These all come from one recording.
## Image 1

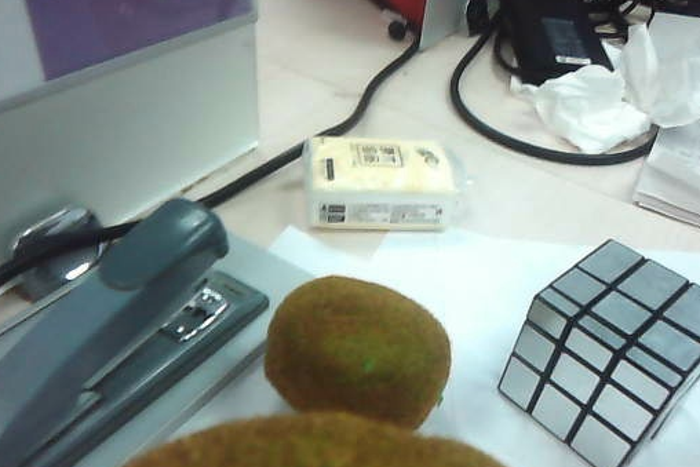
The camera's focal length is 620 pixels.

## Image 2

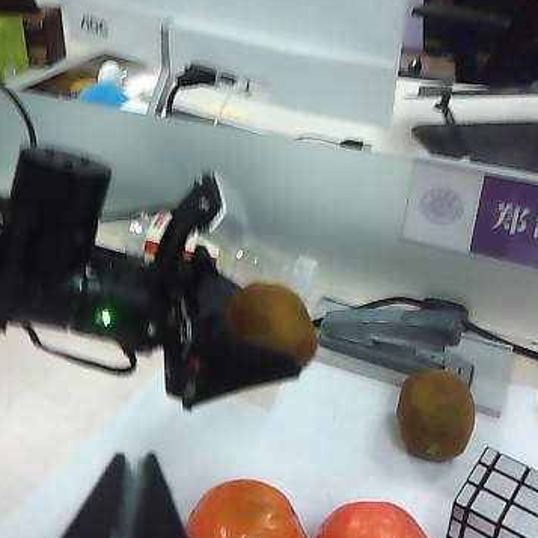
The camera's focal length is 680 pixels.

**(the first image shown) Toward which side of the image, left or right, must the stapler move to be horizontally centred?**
right

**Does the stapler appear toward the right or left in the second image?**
right

